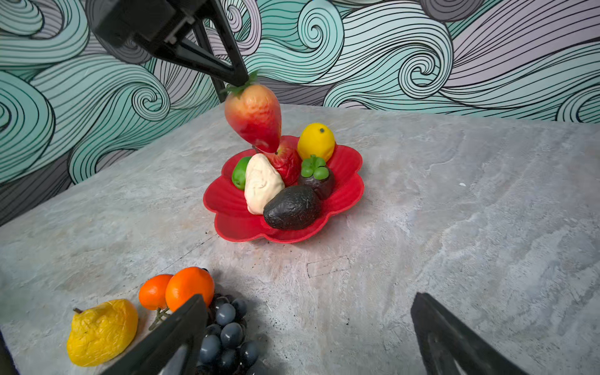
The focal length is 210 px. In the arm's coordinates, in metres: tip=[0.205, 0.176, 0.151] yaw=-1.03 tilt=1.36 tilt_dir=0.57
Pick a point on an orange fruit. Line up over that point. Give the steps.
Orange fruit: at (192, 282)
Where the gripper would land: below the image
Gap right in the image ≈ -0.121 m
Gap up in the image ≈ 0.062 m
Image right, in the arm's axes = (cos(yaw), sin(yaw)) = (cos(-1.03), sin(-1.03)) = (0.515, -0.857)
Image up, in the arm's axes = (-sin(yaw), cos(yaw)) = (0.857, 0.515)
Move = gap right × image right + gap up × image up = -0.121 × (0.515, -0.857) + 0.062 × (0.857, 0.515) = (-0.009, 0.136) m
New position = tip + move = (0.205, 0.176) + (-0.009, 0.136) = (0.196, 0.312) m
Length of the move = √((-0.009)² + 0.136²) = 0.136 m
Lined up to begin with (within 0.02 m)? 0.136 ≥ 0.02, so no
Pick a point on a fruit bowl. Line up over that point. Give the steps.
Fruit bowl: at (238, 225)
Where the gripper would land: below the image
Gap right in the image ≈ -0.113 m
Gap up in the image ≈ 0.160 m
Image right, in the arm's axes = (cos(yaw), sin(yaw)) = (cos(-1.03), sin(-1.03)) = (0.515, -0.857)
Image up, in the arm's axes = (-sin(yaw), cos(yaw)) = (0.857, 0.515)
Move = gap right × image right + gap up × image up = -0.113 × (0.515, -0.857) + 0.160 × (0.857, 0.515) = (0.079, 0.179) m
New position = tip + move = (0.205, 0.176) + (0.079, 0.179) = (0.284, 0.355) m
Length of the move = √(0.079² + 0.179²) = 0.196 m
Lined up to begin with (within 0.02 m)? 0.196 ≥ 0.02, so no
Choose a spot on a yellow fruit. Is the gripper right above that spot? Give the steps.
Yellow fruit: at (105, 326)
Where the gripper would land: below the image
Gap right in the image ≈ -0.217 m
Gap up in the image ≈ 0.041 m
Image right, in the arm's axes = (cos(yaw), sin(yaw)) = (cos(-1.03), sin(-1.03)) = (0.515, -0.857)
Image up, in the arm's axes = (-sin(yaw), cos(yaw)) = (0.857, 0.515)
Move = gap right × image right + gap up × image up = -0.217 × (0.515, -0.857) + 0.041 × (0.857, 0.515) = (-0.077, 0.207) m
New position = tip + move = (0.205, 0.176) + (-0.077, 0.207) = (0.128, 0.383) m
Length of the move = √((-0.077)² + 0.207²) = 0.221 m
Lined up (within 0.02 m)? 0.221 ≥ 0.02, so no
